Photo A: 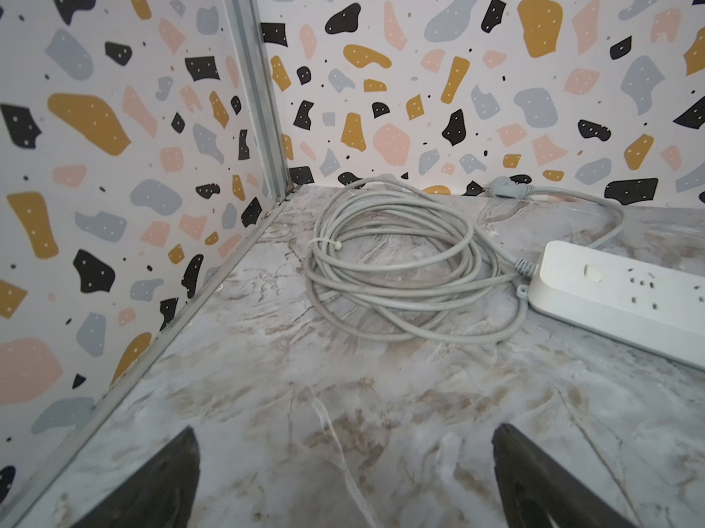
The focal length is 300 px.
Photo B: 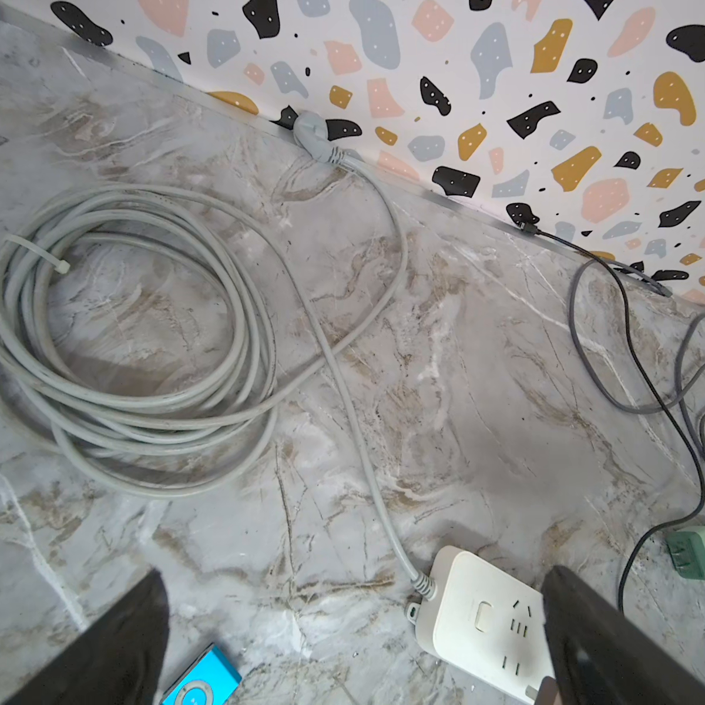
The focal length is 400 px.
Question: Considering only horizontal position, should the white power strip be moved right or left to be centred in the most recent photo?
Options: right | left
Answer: left

